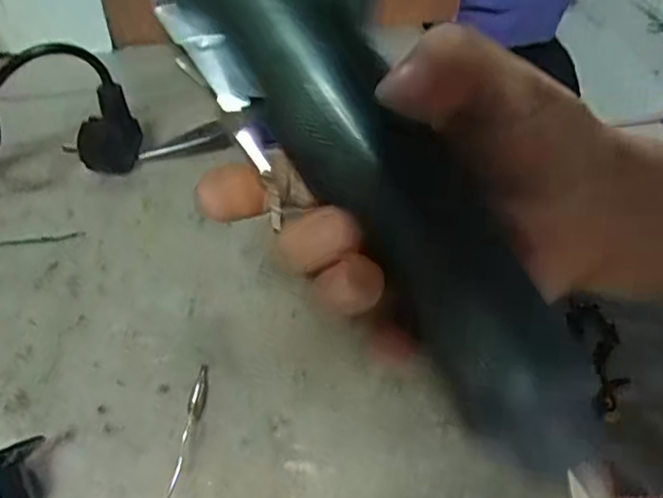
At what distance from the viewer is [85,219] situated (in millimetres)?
363

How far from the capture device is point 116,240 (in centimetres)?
35.0

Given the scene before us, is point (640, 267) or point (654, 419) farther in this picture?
point (654, 419)

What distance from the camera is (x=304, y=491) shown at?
24.6cm

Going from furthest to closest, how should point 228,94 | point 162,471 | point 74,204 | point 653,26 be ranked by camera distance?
point 653,26, point 74,204, point 162,471, point 228,94

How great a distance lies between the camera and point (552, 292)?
0.225 meters

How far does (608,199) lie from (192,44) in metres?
0.140

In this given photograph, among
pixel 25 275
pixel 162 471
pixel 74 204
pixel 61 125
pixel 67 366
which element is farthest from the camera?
pixel 61 125

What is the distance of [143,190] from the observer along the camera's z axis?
0.374 meters

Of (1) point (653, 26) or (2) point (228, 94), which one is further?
(1) point (653, 26)

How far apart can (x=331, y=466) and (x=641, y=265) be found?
0.143 metres

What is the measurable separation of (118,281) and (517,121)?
23.1cm

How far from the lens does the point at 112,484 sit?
25.2cm

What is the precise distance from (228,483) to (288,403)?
0.136 ft

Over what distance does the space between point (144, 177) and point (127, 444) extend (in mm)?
176

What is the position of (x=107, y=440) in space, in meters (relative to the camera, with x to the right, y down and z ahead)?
(-0.097, 0.083, 0.266)

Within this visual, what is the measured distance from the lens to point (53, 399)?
0.920 ft

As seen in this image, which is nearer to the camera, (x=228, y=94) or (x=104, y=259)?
(x=228, y=94)

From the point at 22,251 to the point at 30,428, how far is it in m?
0.116

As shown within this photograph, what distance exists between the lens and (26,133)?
1.397ft

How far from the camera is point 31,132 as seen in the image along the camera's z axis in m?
0.426

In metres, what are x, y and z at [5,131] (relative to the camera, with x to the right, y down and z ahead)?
(-0.229, -0.083, 0.432)

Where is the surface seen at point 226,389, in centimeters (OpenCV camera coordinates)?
(-4.8, 6.4, 28.2)
